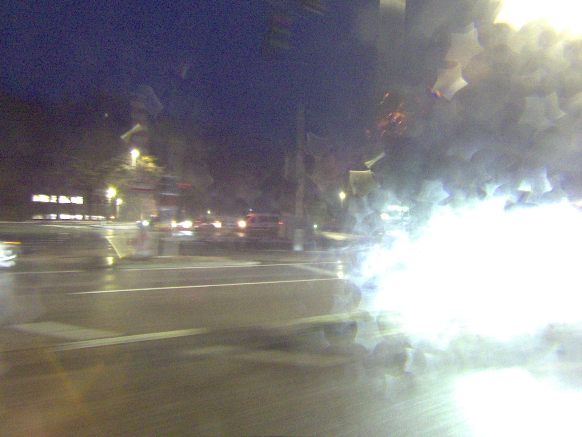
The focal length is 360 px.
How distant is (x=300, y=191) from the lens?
790 inches

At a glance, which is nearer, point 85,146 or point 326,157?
point 326,157

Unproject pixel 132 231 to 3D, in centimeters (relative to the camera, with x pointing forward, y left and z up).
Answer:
(1198, 538, -44)

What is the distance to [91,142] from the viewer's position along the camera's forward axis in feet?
146

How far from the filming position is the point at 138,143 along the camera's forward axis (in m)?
12.7

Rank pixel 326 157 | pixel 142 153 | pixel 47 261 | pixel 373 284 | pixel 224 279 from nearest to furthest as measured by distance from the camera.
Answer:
pixel 373 284 → pixel 224 279 → pixel 47 261 → pixel 142 153 → pixel 326 157

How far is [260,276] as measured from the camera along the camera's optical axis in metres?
9.28

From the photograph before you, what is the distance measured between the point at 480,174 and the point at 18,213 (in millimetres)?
74952

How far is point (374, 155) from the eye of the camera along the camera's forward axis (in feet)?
16.9

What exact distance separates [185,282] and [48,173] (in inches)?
1594

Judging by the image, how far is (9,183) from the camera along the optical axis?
40932 mm

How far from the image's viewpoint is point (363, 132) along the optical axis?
210 inches

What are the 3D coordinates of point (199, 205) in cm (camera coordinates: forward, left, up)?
(5580, 1439, 186)

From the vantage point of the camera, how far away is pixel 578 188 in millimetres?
9406

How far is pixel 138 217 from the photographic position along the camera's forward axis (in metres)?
12.1

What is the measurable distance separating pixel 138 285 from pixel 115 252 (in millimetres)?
1288

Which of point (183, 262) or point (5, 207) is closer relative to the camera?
point (183, 262)

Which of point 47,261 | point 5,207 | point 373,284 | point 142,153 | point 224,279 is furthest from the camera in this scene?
point 5,207

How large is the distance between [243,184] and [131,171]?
42141mm

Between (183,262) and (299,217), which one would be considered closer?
(183,262)

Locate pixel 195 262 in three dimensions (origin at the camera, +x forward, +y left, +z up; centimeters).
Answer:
(1175, 316, -141)

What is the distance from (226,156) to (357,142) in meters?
50.2

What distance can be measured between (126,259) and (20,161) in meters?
40.0
